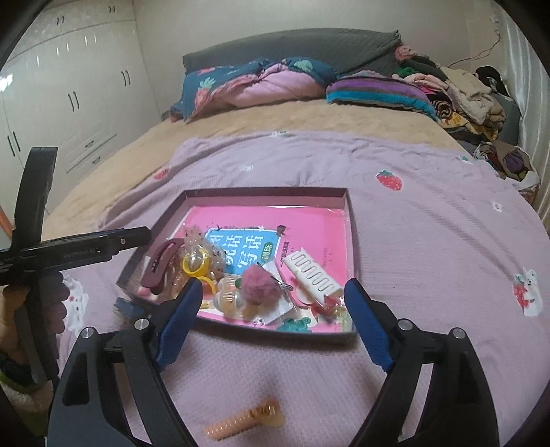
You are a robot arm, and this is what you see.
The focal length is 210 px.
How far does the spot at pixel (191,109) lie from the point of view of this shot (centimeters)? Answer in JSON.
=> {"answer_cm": 113.3}
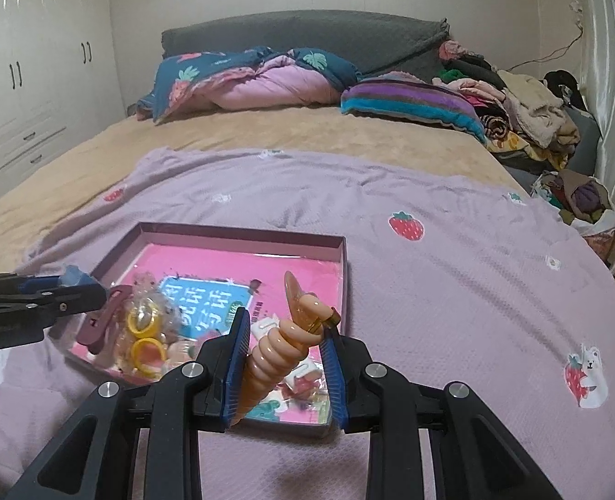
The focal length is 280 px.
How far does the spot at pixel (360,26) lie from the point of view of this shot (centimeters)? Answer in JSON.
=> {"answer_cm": 145.6}
